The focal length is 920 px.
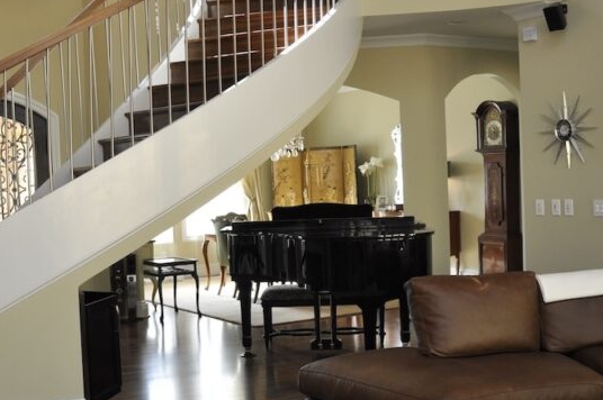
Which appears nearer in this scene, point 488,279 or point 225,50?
point 488,279

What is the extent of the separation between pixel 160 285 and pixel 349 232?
118 inches

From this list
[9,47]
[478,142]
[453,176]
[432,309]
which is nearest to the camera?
[432,309]

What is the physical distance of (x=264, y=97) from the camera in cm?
571

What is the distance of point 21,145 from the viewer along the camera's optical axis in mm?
8811

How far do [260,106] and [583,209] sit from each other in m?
2.68

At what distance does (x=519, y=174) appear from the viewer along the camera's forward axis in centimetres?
996

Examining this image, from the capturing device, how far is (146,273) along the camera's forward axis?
29.8 feet

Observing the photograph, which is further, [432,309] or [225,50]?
[225,50]

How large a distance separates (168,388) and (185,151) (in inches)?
68.6

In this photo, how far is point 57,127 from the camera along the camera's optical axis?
863cm

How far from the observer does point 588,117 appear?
6.73m

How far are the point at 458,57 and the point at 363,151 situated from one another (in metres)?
4.05

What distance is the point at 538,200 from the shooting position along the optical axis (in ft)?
23.5

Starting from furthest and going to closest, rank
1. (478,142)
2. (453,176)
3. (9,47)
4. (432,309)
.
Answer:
1. (453,176)
2. (478,142)
3. (9,47)
4. (432,309)

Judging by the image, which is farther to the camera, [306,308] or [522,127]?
[306,308]

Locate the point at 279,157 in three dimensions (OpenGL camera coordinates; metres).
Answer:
(-0.32, 0.61, -13.40)

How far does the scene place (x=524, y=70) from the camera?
724cm

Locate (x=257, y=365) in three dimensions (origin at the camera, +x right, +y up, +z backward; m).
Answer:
(-0.33, -1.22, -6.73)

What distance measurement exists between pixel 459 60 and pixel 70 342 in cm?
548

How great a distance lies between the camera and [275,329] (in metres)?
7.98

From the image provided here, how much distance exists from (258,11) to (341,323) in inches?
114

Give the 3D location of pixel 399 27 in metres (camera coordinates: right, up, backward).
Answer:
(0.90, 1.57, -8.42)
